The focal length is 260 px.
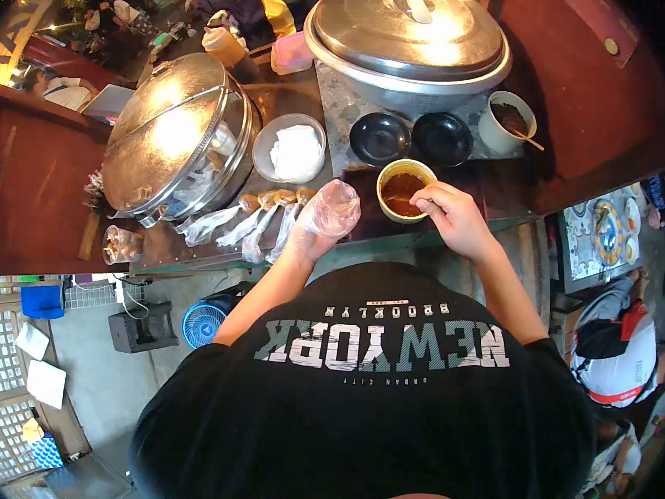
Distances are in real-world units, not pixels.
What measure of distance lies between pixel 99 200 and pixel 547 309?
1.463 metres

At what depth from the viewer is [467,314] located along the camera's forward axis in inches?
8.21

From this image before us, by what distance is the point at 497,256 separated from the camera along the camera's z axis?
11.29 inches

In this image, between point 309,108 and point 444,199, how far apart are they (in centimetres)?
40.1

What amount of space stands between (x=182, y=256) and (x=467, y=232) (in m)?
0.622

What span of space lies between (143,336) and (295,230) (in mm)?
1757

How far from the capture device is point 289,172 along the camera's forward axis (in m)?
0.510

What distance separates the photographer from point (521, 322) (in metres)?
0.262

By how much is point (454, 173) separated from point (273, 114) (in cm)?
43.9

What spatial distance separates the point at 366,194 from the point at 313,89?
296mm

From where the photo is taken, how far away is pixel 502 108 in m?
0.379

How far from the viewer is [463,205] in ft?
0.950

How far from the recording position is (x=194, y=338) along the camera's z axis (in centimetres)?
84.4

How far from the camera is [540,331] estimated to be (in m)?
0.271

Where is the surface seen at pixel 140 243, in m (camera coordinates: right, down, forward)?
(-0.562, -0.026, 0.597)

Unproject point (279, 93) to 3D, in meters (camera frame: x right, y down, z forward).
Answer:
(-0.130, -0.397, 0.552)

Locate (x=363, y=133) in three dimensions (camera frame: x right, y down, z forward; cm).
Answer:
(6.2, -22.8, 46.5)

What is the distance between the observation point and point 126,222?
0.567 metres
